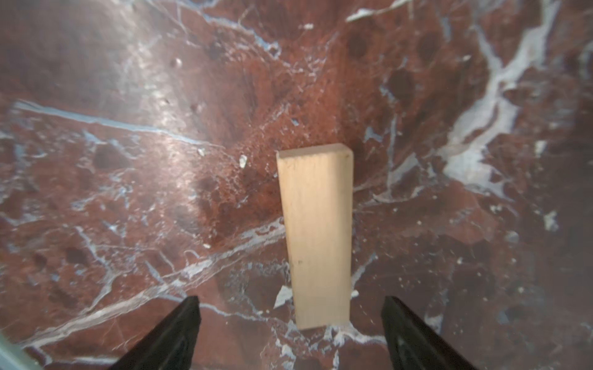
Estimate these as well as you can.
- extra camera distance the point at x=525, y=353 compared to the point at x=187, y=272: 6.5 cm
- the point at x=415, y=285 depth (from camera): 13.1 cm
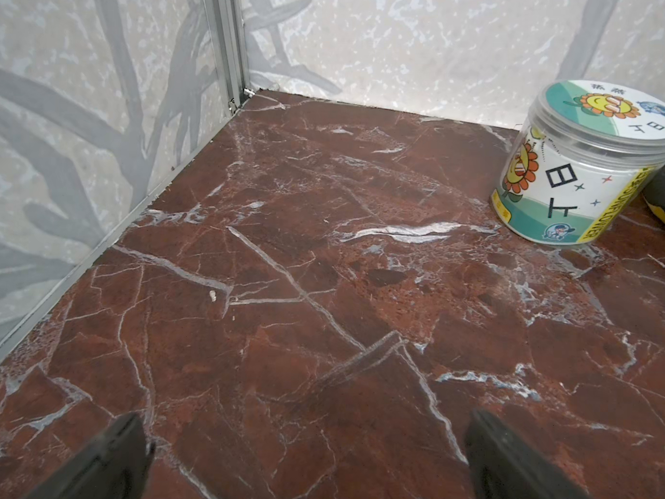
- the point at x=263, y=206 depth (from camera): 27.7 cm
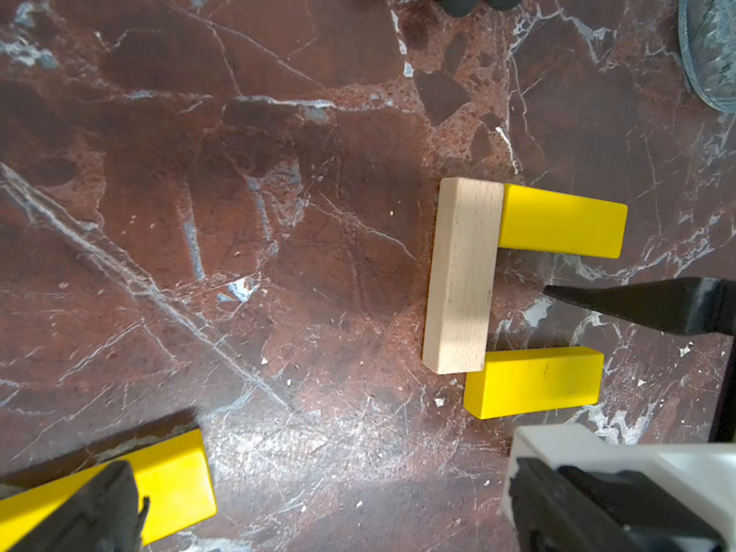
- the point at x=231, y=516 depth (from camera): 17.6 cm
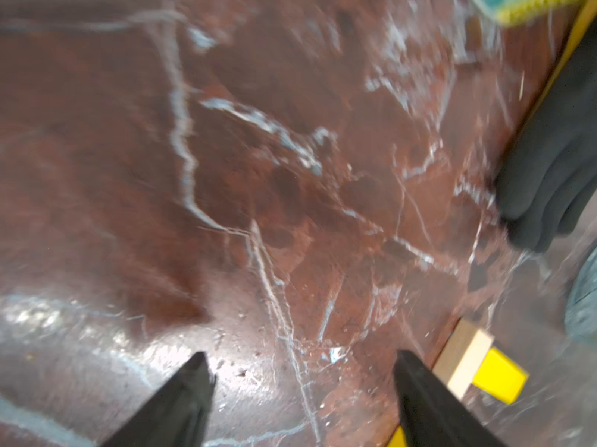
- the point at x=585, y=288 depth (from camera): 26.3 cm
